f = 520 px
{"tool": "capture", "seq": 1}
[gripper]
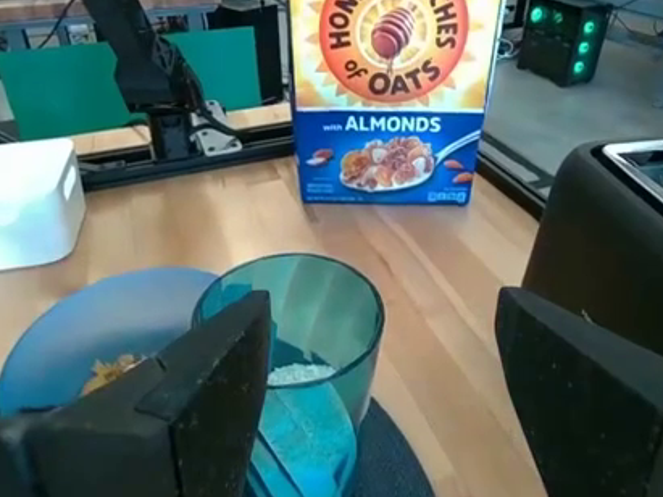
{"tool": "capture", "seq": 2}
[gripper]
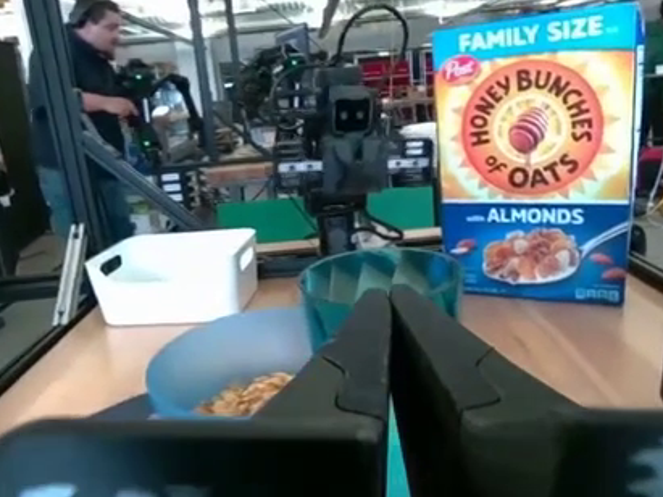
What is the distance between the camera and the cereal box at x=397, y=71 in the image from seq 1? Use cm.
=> I'd estimate 52.2 centimetres.
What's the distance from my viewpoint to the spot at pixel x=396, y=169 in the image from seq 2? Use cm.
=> It's roughly 60.6 centimetres from the lens.
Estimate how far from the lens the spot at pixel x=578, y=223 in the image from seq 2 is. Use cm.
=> The depth is 56.5 centimetres.
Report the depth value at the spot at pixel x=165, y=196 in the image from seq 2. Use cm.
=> Its depth is about 75.0 centimetres.
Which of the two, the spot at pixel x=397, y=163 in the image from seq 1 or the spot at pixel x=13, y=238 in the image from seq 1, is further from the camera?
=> The spot at pixel x=397, y=163 in the image from seq 1 is further.
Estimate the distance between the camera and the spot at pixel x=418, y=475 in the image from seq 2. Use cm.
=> I'd say 8.2 centimetres.
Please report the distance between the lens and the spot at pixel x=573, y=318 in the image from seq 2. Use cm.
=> It's roughly 55.6 centimetres from the lens.
